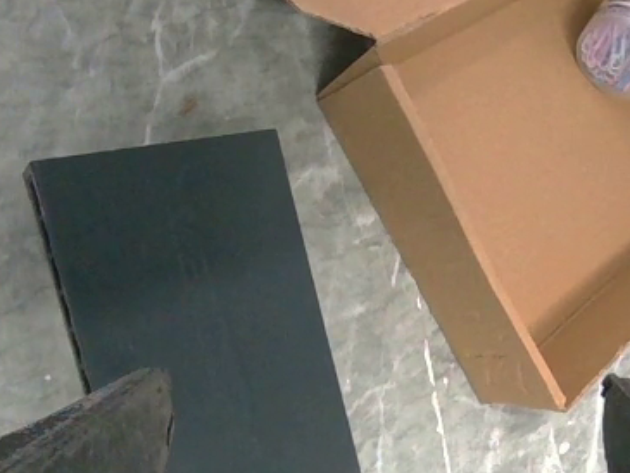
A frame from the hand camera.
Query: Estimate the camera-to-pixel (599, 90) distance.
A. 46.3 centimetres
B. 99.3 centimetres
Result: A
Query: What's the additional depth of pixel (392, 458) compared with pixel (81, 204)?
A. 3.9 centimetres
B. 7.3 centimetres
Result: B
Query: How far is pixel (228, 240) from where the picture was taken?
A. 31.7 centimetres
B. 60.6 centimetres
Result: A
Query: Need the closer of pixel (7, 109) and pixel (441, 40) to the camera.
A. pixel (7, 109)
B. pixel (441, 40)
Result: A
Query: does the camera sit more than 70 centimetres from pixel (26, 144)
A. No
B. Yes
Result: A
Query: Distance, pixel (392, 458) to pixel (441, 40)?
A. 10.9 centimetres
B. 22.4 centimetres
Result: B
